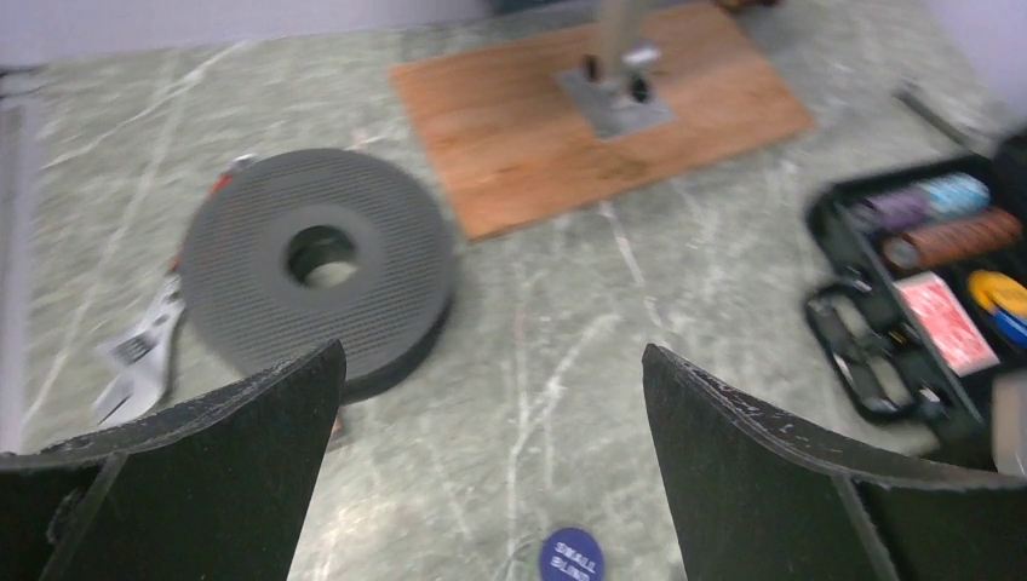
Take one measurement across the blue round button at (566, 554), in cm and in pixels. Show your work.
Actual size ≈ 4.6 cm
Endpoints: (540, 554), (602, 554)
Size in the image = 602 − 540 = 62 px
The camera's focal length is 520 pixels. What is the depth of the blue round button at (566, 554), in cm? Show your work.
Distance = focal length × actual size / size in the image = 520 × 4.6 / 62 = 38.6 cm
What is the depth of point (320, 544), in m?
0.37
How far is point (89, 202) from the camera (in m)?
0.45
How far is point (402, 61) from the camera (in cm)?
56.9
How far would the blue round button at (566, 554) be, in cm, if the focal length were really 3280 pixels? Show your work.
Distance = focal length × actual size / size in the image = 3280 × 4.6 / 62 = 243.4 cm
